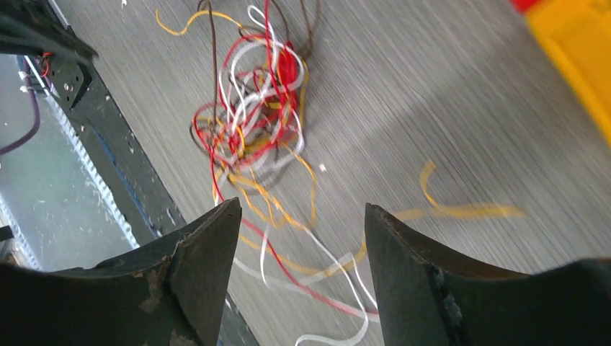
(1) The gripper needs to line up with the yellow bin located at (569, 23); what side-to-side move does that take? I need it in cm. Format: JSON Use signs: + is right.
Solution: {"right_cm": 11.3}
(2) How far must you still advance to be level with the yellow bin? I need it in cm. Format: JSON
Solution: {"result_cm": 5.0}
